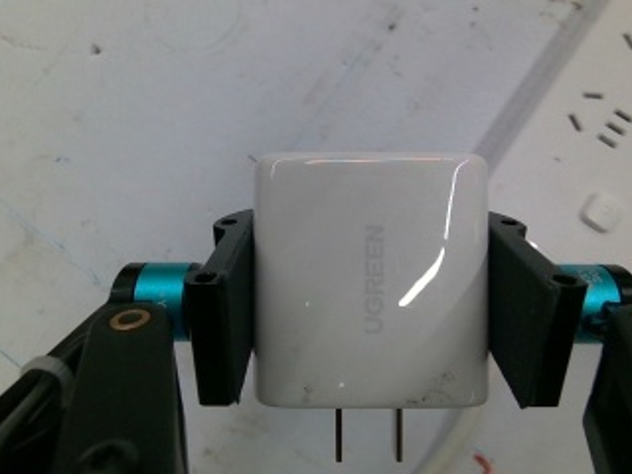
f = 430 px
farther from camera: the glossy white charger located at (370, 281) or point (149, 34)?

Point (149, 34).

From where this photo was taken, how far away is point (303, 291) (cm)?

About 9.2 cm.

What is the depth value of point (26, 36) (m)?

About 0.221 m.

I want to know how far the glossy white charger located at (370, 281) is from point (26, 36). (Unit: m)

About 0.235 m.

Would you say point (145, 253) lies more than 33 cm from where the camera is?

No.

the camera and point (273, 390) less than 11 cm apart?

Yes.

